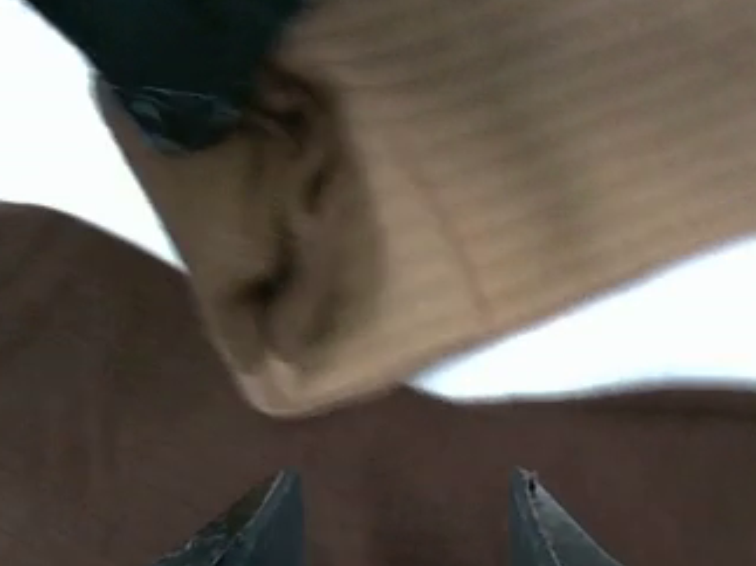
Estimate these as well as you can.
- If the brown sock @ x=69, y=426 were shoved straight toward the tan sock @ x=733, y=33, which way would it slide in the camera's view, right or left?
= right
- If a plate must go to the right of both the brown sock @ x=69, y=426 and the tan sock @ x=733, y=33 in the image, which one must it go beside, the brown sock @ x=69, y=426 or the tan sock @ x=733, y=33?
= the tan sock
